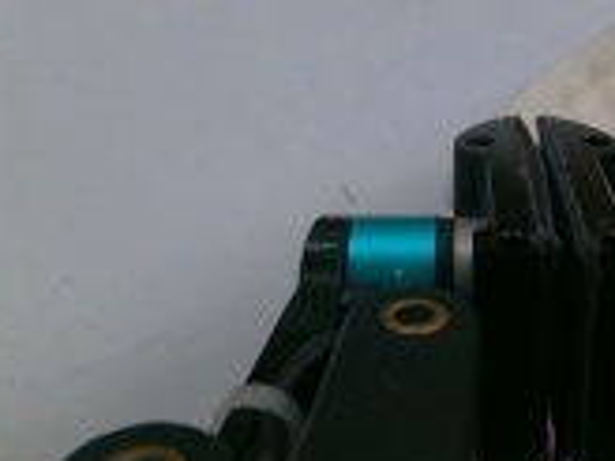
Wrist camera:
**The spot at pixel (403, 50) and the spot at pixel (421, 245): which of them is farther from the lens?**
spot at pixel (403, 50)

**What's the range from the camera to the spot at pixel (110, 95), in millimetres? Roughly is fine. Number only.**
197

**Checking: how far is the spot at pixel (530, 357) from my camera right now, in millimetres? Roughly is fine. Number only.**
80

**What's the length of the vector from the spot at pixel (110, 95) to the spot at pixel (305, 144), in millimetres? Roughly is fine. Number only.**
46

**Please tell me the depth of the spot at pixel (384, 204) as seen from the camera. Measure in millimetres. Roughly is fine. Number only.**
185

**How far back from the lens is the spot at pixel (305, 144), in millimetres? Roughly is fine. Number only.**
193

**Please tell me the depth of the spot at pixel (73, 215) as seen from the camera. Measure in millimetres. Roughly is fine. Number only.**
180

